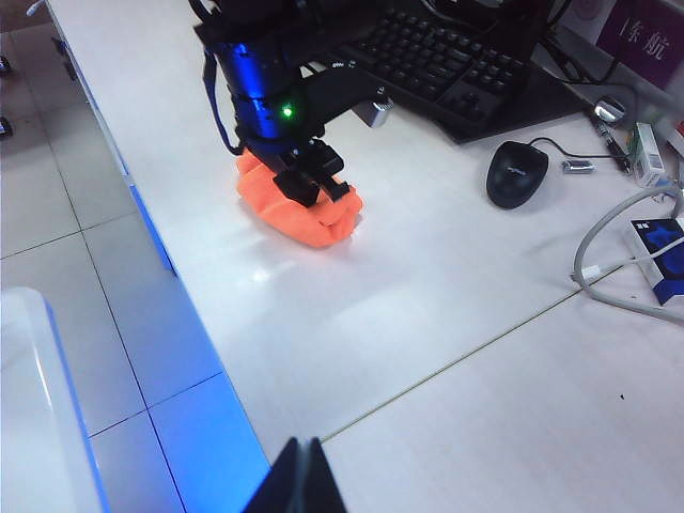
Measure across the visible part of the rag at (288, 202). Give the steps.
True size ~ 13.9 cm
Edge pixels: (236, 184), (356, 225)
Size in pixels = sqrt((356 - 236)**2 + (225 - 184)**2) = 127 px
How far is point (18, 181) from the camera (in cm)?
157.3
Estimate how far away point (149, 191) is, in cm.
54.1
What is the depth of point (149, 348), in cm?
125.4
